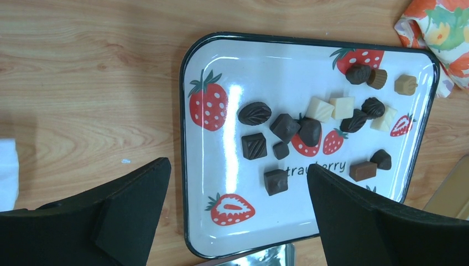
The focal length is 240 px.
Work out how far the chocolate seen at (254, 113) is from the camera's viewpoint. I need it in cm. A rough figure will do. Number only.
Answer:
26
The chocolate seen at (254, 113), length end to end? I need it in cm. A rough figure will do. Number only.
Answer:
4
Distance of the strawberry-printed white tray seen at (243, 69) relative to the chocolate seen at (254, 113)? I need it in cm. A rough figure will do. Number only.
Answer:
5
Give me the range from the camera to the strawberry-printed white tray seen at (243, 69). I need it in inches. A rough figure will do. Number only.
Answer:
10
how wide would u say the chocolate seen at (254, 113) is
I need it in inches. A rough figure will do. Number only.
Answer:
1
